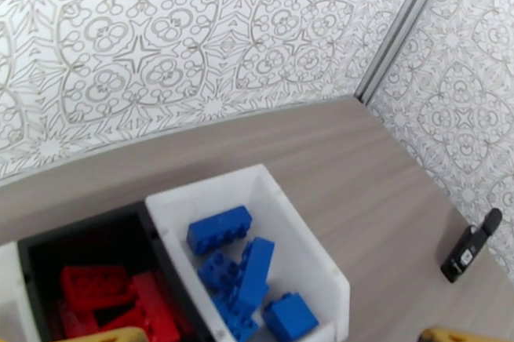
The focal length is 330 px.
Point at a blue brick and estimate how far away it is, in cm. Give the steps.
Position in the image: (207, 234)
Endpoints: (188, 242), (251, 216)
Apparent size = sqrt((251 - 188)^2 + (242 - 216)^2) = 68 px
Real size ≈ 6.8 cm
Distance from the camera = focal length * real size / apparent size = 330 * 6.8 / 68 = 33.0 cm
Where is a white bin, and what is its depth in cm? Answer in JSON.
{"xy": [304, 268], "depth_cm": 29.2}
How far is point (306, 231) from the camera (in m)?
0.285
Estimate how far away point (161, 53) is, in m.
0.341
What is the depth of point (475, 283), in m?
0.420
